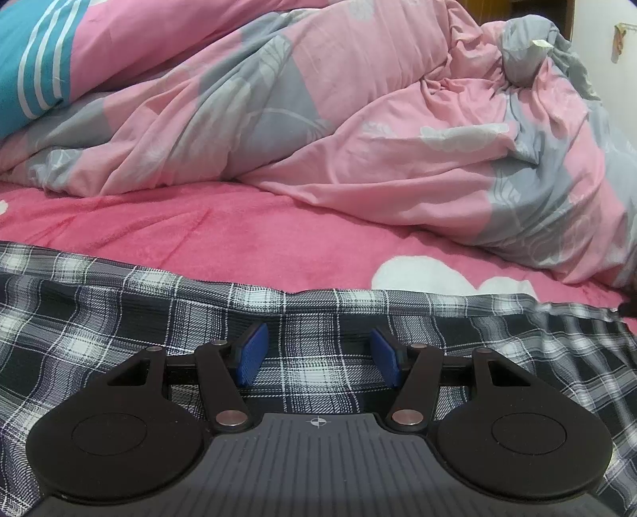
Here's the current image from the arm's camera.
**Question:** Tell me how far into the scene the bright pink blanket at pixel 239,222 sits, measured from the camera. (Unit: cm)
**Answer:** 23.9 centimeters.

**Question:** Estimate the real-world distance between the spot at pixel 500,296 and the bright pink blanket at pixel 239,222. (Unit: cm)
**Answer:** 22.1 centimeters.

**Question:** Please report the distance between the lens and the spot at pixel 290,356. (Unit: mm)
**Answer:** 136 millimeters.

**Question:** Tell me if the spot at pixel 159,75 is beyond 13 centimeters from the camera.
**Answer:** Yes.

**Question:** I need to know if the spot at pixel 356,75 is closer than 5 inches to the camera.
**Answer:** No.

